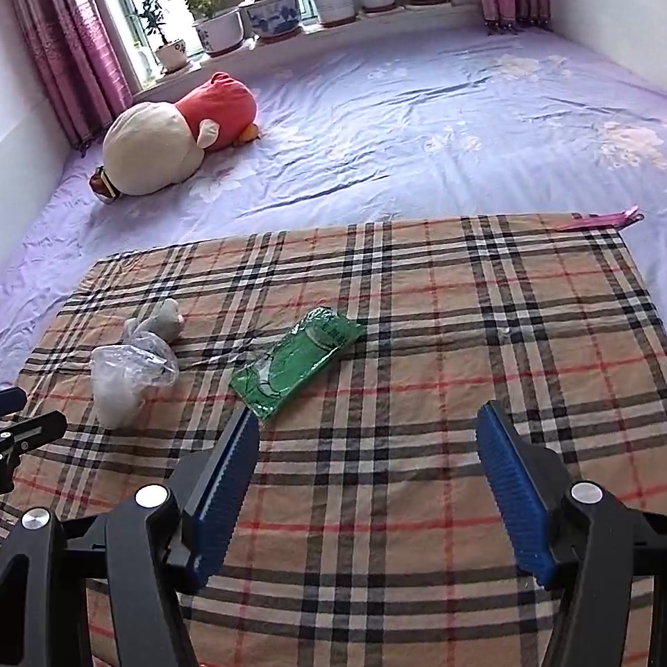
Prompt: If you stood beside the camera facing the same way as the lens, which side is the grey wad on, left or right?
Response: left

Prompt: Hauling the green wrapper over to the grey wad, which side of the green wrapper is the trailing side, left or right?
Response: right

